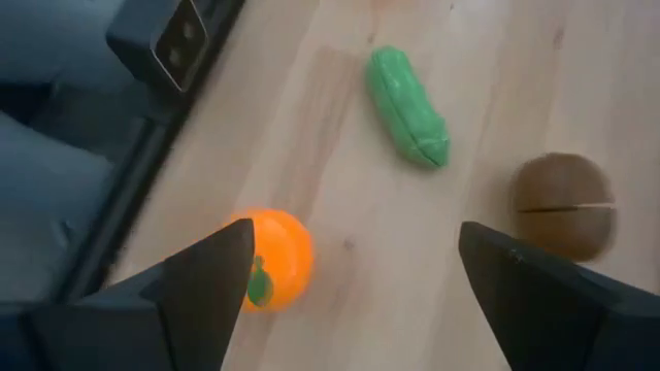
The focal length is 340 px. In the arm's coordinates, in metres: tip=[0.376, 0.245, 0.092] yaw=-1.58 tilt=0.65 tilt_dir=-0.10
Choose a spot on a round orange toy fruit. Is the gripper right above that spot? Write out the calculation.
Round orange toy fruit: at (283, 263)
Where the gripper would land: (334, 260)
Error right in the picture ≈ -0.029 m
Error up in the picture ≈ -0.004 m
Picture right, in the arm's axes = (cos(yaw), sin(yaw)) = (cos(-1.58), sin(-1.58)) = (-0.009, -1.000)
Picture up, in the arm's axes = (-sin(yaw), cos(yaw)) = (1.000, -0.009)
Move = error right * picture right + error up * picture up = -0.029 * (-0.009, -1.000) + (-0.004) * (1.000, -0.009) = (-0.004, 0.029) m
Goal = tip + move = (0.376, 0.245) + (-0.004, 0.029) = (0.372, 0.274) m
Length of the move = sqrt((-0.004)^2 + 0.029^2) = 0.029 m
Lined up (within 0.02 m)? 0.029 >= 0.02, so no
